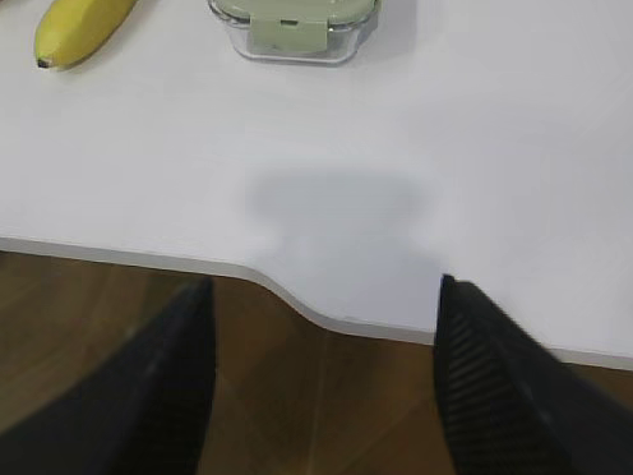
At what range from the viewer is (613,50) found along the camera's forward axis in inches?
16.38

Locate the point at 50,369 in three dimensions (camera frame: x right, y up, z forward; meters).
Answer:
(-0.474, -0.234, 1.155)

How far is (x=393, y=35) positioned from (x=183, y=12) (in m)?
0.15

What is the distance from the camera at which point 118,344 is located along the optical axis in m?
1.18

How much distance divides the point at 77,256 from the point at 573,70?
331 millimetres

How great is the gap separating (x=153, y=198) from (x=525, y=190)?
21.4 centimetres

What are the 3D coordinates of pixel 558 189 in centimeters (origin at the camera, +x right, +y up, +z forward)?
(14.0, 2.8, 36.0)

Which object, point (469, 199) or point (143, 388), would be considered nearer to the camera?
point (143, 388)

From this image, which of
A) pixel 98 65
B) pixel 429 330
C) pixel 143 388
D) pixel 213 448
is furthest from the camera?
pixel 213 448

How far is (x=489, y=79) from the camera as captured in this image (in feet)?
1.33

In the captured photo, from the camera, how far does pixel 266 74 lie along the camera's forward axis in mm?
410

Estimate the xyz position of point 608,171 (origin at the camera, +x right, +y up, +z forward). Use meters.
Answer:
(0.172, 0.039, 0.366)

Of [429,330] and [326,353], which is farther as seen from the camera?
[326,353]

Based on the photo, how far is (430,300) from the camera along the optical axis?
0.33m

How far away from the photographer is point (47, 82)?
1.338ft

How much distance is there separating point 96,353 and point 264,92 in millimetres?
900

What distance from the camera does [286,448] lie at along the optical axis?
1.05 m

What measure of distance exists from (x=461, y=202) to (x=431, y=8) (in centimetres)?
16.8

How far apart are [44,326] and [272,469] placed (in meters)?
0.51

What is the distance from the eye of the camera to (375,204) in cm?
35.7

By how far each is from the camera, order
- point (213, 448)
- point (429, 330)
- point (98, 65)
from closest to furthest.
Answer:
point (429, 330) → point (98, 65) → point (213, 448)

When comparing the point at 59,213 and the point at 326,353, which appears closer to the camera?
the point at 59,213

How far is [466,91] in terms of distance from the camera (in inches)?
15.76
